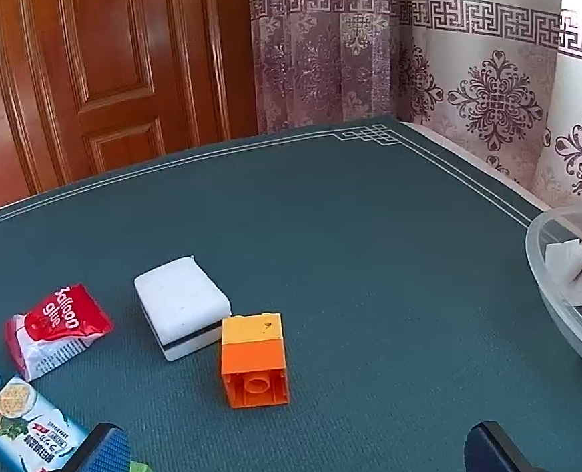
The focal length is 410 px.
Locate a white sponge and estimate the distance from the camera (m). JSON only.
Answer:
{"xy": [182, 315], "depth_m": 0.225}

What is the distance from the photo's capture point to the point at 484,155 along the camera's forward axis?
54.5 centimetres

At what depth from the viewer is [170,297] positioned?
237 millimetres

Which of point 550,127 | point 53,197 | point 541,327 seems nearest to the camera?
point 541,327

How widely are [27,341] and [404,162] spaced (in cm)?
41.0

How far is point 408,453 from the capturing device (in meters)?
0.174

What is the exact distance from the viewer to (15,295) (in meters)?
0.293

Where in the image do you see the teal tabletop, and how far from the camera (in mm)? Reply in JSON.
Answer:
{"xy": [364, 265], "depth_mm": 301}

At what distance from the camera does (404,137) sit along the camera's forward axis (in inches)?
20.67

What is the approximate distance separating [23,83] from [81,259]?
0.719 meters

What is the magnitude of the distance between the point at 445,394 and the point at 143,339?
0.188m

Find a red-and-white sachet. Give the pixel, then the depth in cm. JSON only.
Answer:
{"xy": [57, 329], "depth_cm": 22.2}

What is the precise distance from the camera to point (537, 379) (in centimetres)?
20.2

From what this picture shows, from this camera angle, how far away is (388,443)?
0.179 metres

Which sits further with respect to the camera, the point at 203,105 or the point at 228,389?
the point at 203,105

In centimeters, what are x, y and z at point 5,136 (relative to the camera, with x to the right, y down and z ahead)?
(-67.0, -26.9, 79.0)

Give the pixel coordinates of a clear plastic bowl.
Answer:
(551, 299)

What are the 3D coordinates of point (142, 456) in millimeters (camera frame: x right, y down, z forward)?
(-77, 109, 177)

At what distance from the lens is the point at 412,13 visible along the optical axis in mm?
582

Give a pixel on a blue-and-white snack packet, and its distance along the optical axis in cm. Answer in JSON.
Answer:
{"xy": [31, 432], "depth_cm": 16.3}

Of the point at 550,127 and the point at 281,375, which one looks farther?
the point at 550,127

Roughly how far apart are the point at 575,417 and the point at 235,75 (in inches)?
38.33
